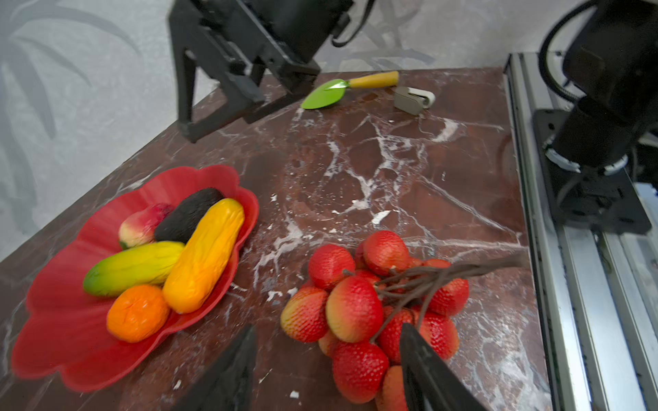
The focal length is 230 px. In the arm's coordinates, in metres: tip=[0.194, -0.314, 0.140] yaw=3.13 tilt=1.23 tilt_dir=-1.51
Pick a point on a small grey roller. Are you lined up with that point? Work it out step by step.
Small grey roller: at (413, 99)
Going straight down, the gripper lands at: (349, 374)
Offset right in the image ≈ 0.135 m
Offset up in the image ≈ 0.368 m
Image right, in the arm's axes = (cos(yaw), sin(yaw)) = (cos(3.13), sin(3.13)) = (-1.000, 0.012)
Image up, in the arm's axes = (-sin(yaw), cos(yaw)) = (-0.012, -1.000)
Move = offset right · image right + offset up · image up = 0.135 · (-1.000, 0.012) + 0.368 · (-0.012, -1.000) = (-0.139, -0.366) m
Goal = tip + move = (0.194, -0.314) + (-0.139, -0.366) = (0.055, -0.680) m
Length of the move = √((-0.139)² + (-0.366)²) = 0.392 m
Lined up (within 0.02 m)? 0.392 ≥ 0.02, so no
